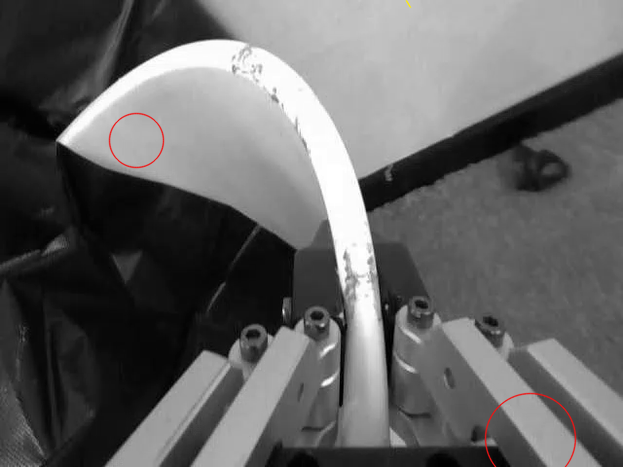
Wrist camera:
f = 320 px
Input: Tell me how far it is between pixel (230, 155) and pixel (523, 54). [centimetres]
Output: approx. 29.9 cm
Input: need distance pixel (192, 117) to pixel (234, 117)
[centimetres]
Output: approx. 2.9 cm
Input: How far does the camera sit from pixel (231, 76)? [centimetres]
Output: approx. 13.6 cm
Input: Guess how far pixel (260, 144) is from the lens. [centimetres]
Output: approx. 16.4 cm
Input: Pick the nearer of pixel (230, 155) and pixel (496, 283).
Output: pixel (230, 155)
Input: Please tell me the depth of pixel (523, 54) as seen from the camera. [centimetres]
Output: approx. 30.6 cm
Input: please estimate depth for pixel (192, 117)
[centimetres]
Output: approx. 17.0 cm
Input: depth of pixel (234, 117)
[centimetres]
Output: approx. 15.8 cm
